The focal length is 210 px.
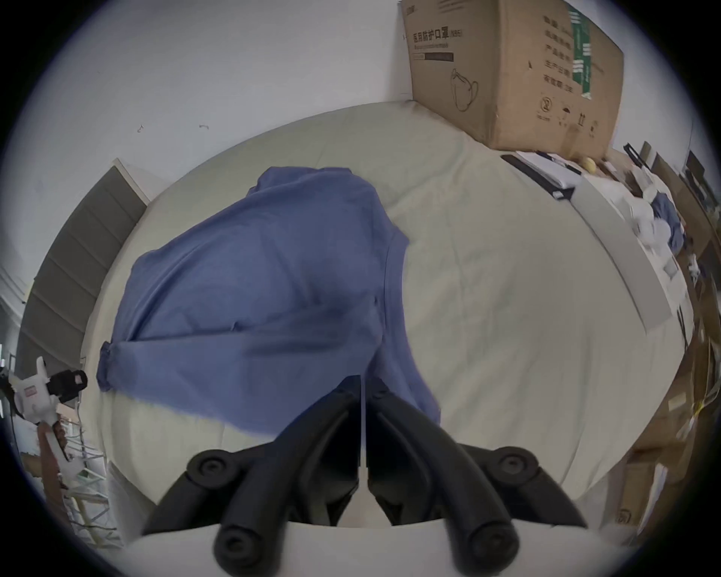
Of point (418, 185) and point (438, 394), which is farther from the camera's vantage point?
point (418, 185)

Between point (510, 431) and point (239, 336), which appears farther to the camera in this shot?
point (239, 336)

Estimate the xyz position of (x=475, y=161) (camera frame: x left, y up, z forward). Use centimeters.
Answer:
(-21.7, 24.1, 31.9)

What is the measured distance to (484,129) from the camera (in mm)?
344

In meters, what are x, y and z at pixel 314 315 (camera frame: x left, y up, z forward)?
(0.046, -0.027, 0.211)

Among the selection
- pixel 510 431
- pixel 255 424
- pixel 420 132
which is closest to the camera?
pixel 510 431

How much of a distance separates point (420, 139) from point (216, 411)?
1.930ft

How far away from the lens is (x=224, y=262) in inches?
10.78

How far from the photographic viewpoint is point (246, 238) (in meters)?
0.282

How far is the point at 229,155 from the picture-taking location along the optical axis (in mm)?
626

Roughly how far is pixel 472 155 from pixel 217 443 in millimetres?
594

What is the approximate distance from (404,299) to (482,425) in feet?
0.446

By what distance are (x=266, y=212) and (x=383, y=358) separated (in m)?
0.269

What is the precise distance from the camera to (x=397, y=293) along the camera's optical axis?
207 millimetres

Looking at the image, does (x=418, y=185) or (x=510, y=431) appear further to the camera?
(x=418, y=185)

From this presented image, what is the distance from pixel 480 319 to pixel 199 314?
1.107 feet

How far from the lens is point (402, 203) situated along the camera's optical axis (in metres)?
0.274

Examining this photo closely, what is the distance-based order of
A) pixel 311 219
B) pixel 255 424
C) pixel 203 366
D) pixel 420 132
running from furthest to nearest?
1. pixel 420 132
2. pixel 311 219
3. pixel 203 366
4. pixel 255 424

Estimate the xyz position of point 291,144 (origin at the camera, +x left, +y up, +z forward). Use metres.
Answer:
(0.197, 0.413, 0.499)

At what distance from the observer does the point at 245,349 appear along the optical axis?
20.3 cm

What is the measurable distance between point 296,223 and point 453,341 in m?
0.236

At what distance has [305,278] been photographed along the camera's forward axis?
0.757ft

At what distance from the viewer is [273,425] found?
16.0 centimetres
